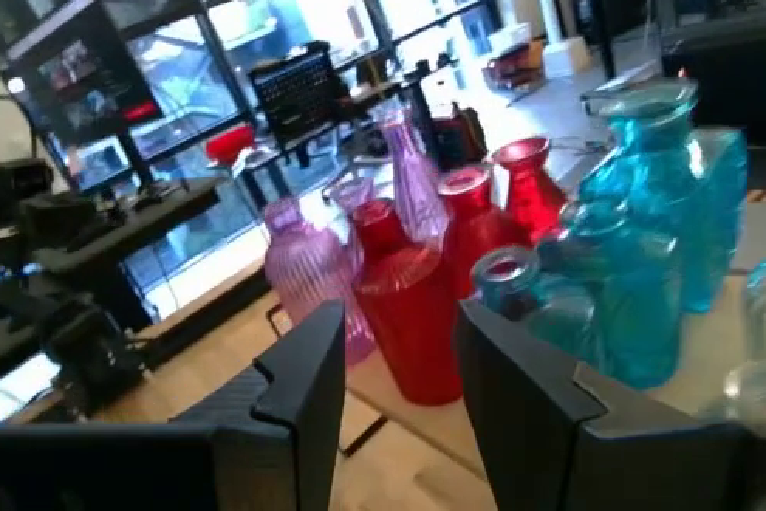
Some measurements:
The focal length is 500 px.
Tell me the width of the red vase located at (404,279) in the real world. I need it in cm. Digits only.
5.2
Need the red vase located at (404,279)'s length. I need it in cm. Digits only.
13.0
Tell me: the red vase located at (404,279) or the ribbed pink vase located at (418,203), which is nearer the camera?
red vase
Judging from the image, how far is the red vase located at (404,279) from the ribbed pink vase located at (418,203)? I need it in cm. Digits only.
15.5
